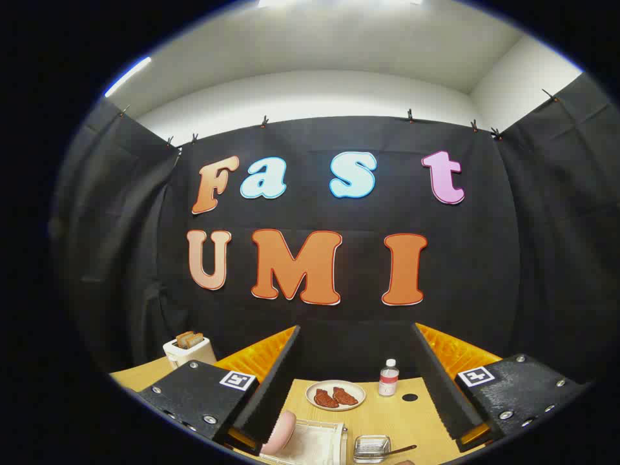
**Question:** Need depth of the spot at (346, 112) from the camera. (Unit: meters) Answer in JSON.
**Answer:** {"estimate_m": 0.967}

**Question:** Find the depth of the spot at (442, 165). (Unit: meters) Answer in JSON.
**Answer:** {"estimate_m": 0.723}

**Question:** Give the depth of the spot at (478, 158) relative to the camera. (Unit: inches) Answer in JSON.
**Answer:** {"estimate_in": 26.9}

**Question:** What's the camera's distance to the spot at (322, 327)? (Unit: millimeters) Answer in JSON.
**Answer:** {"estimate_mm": 698}

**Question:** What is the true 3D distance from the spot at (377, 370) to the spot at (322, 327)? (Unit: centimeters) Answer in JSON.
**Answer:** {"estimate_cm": 29.2}

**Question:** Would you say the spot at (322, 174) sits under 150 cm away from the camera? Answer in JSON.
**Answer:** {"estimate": true}

